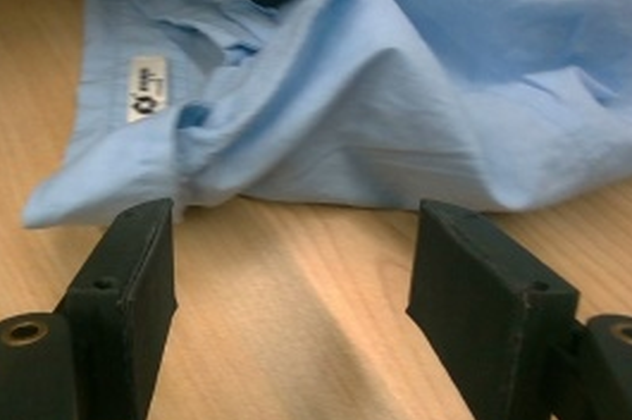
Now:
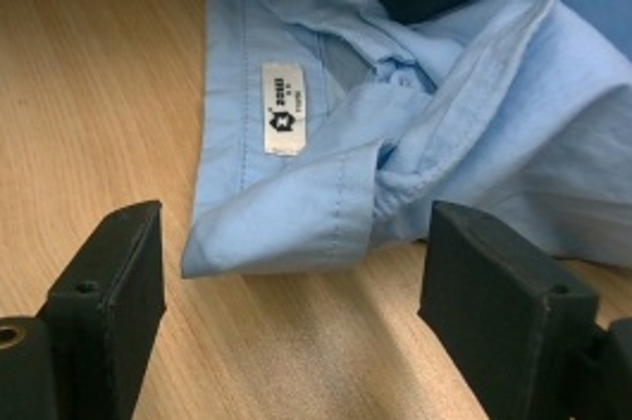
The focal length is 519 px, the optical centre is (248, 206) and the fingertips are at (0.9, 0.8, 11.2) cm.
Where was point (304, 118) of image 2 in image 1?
[164, 101]
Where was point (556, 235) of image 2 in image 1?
[376, 185]
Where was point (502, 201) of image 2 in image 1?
[325, 157]
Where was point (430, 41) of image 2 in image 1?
[275, 29]
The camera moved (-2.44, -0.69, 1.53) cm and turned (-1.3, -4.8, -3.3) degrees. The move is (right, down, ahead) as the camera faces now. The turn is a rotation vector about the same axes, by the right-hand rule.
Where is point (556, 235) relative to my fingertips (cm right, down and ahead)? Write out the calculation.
In image 1: (376, 185)
Lens distortion: small
Without the rotation = (376, 185) rotated by (1.3, 4.8, 3.3) degrees = (425, 181)
Disparity in x = 425 - 556 = -131 px
Pixels from centre = 425 - 248 = 177 px
Depth = (focal length × move right - pixels from centre × move ahead) / disparity = (519 × (-2.44) - 177 × 1.53) / (-131) = (-1266.36 - 270.81) / (-131) = -1537.17 / (-131) = 11.7 cm
Right of the camera = (x - centre x) × depth / focal length = (556 - 248) × 11.7 / 519 = 6.9 cm
Down from the camera = (y - centre y) × depth / focal length = (235 - 206) × 11.7 / 519 = 0.7 cm
Offset = (right, down, depth) - fingertips = (6.9, 0.7, 11.7) - (0.9, 0.8, 11.2) = (6.0, -0.1, 0.5) cm
Would closing now pinch that exact spot? no
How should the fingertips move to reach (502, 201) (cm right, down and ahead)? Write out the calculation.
In image 1: (325, 157)
Lens distortion: small
Without the rotation = (325, 157) rotated by (1.3, 4.8, 3.3) degrees = (373, 150)
Disparity in x = 373 - 502 = -129 px
Pixels from centre = 373 - 248 = 125 px
Depth = (focal length × move right - pixels from centre × move ahead) / disparity = (519 × (-2.44) - 125 × 1.53) / (-129) = (-1266.36 - 191.25) / (-129) = -1457.61 / (-129) = 11.3 cm
Right of the camera = (x - centre x) × depth / focal length = (502 - 248) × 11.3 / 519 = 5.5 cm
Down from the camera = (y - centre y) × depth / focal length = (201 - 206) × 11.3 / 519 = -0.1 cm
Offset = (right, down, depth) - fingertips = (5.5, -0.1, 11.3) - (0.9, 0.8, 11.2) = (4.6, -0.9, 0.1) cm
Would closing now pinch that exact spot? maybe
